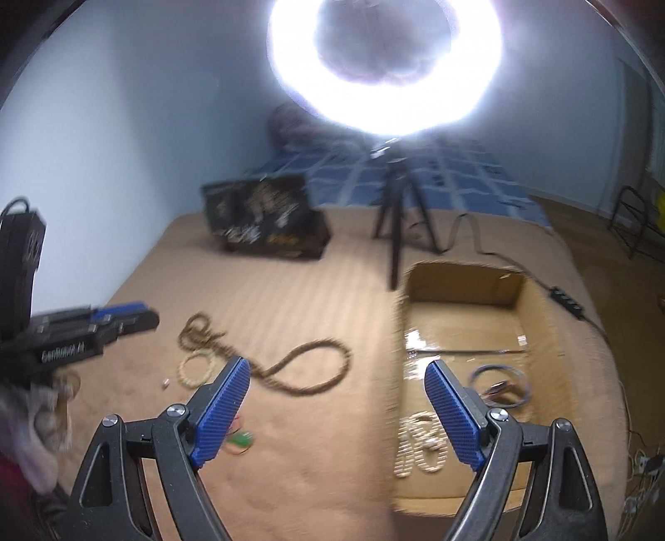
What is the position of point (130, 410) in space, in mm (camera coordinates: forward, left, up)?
(245, 290, -171)

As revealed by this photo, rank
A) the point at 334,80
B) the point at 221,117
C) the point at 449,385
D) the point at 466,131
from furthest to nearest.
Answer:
1. the point at 466,131
2. the point at 221,117
3. the point at 334,80
4. the point at 449,385

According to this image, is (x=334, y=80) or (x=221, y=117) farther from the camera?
(x=221, y=117)

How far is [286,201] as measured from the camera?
1.221ft

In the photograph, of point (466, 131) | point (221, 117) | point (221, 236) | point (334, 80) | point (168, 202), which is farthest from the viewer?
point (466, 131)

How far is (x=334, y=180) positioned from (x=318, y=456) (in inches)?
27.41

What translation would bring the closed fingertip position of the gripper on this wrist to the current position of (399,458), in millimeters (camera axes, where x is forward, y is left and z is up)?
(60, -57, -116)

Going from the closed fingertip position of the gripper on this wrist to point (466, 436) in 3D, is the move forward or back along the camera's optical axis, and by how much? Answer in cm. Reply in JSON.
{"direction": "back", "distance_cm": 6.4}

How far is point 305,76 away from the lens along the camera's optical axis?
0.23 meters

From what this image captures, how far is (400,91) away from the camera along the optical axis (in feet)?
0.72

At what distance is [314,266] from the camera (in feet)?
1.35

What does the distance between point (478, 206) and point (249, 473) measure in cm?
66.9

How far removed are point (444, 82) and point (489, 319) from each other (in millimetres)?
289

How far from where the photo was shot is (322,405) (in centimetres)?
24.7

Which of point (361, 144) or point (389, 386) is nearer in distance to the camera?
point (389, 386)

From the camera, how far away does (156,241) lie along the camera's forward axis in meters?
0.57

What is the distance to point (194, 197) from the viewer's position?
67.8cm

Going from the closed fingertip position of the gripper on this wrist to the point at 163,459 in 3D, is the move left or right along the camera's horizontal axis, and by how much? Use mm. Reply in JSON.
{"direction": "left", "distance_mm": 47}

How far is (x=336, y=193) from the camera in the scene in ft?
2.09

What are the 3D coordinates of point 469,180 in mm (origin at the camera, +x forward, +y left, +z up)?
(659, -413, 334)

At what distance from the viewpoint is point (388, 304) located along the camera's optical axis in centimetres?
34.0

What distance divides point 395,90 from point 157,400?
0.49 meters

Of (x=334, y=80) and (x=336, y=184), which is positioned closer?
(x=334, y=80)

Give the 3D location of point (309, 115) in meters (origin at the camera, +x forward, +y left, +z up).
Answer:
(0.896, 0.107, 0.733)

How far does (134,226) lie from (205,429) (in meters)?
0.66

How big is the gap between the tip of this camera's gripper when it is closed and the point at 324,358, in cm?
16.7

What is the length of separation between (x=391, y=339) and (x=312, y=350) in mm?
95
